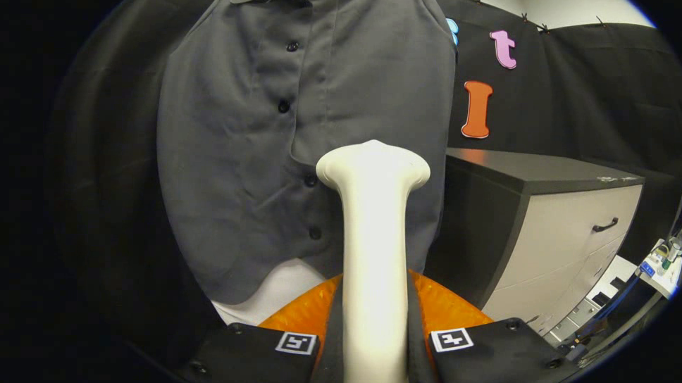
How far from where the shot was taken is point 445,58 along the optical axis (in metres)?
0.25

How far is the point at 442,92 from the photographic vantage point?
254 millimetres

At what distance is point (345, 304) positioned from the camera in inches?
4.00

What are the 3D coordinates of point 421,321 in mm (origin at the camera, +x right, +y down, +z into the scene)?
(31, 65, 79)

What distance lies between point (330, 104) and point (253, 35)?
0.18 meters

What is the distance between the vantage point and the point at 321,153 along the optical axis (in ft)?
0.91

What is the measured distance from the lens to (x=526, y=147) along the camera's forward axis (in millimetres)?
932

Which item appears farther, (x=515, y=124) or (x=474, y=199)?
(x=515, y=124)

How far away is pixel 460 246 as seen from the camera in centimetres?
27.1

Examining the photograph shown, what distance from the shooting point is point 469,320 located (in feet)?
0.24

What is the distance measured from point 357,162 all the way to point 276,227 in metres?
0.18

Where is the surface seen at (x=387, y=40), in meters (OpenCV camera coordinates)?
(0.055, -0.237, 0.246)

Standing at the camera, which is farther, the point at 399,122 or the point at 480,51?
the point at 480,51

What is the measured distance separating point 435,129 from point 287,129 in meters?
0.18

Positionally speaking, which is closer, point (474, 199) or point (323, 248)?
point (474, 199)

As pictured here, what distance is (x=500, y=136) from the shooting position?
93.6 centimetres

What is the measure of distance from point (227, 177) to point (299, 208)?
11.4 cm
